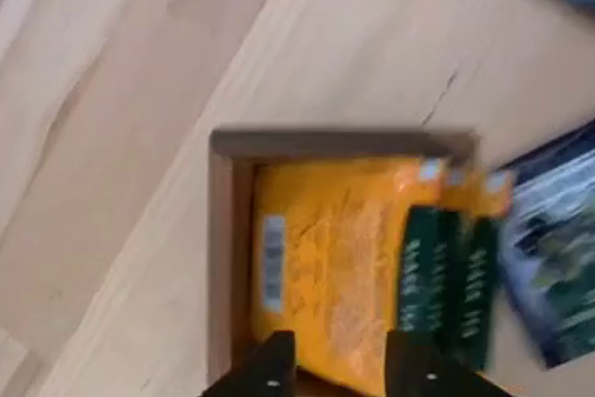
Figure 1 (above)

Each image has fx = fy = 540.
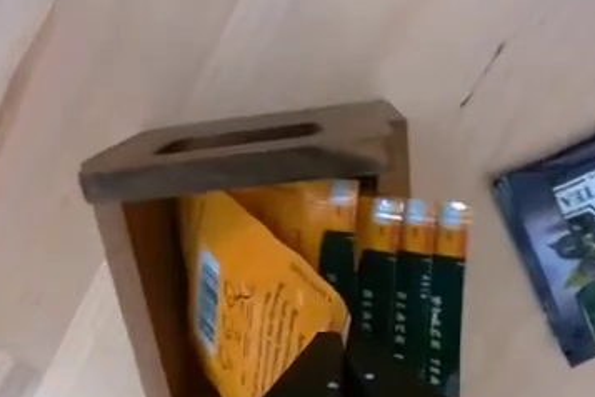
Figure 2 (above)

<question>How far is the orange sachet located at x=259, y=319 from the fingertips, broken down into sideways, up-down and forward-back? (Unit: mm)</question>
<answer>14 millimetres left, 3 millimetres up and 13 millimetres forward</answer>
